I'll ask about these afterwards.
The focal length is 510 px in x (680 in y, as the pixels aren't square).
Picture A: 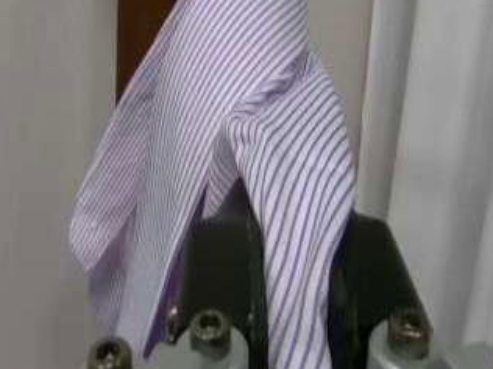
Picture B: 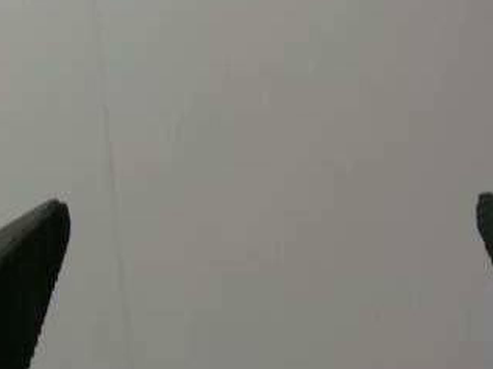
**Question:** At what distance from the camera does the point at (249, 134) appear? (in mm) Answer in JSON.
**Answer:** {"value_mm": 629}

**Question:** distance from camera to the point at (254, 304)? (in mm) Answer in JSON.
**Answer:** {"value_mm": 619}

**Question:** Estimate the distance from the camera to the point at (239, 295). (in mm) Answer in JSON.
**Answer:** {"value_mm": 625}

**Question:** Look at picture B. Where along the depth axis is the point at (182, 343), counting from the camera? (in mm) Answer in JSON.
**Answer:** {"value_mm": 650}

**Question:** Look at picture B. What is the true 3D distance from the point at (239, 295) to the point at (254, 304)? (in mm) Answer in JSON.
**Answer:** {"value_mm": 22}

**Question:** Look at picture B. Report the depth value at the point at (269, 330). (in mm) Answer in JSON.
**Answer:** {"value_mm": 613}

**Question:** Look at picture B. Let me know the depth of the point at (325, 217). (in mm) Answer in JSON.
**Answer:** {"value_mm": 594}

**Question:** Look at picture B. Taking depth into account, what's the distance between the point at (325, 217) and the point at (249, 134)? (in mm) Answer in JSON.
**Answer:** {"value_mm": 121}

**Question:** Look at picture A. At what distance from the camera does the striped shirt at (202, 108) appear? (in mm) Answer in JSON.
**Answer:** {"value_mm": 143}

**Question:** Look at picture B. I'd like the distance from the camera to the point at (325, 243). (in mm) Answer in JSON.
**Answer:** {"value_mm": 593}

